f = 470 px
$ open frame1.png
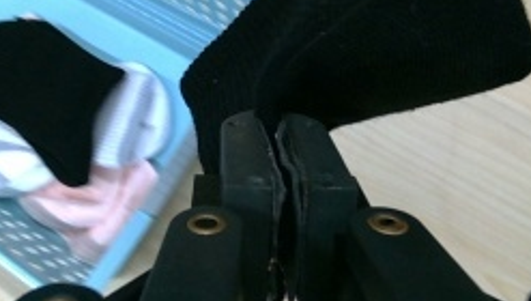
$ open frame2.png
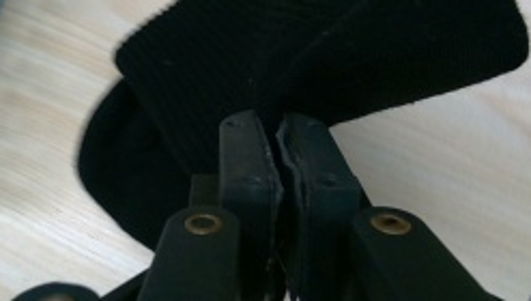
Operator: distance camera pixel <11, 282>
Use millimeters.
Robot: 201
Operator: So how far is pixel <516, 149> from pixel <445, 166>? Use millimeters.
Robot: 27
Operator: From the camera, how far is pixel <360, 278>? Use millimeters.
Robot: 71
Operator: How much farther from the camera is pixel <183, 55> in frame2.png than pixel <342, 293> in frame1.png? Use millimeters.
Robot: 98
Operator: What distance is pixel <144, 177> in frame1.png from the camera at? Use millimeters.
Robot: 324
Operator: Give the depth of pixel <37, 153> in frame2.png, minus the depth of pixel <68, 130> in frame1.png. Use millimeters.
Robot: -101
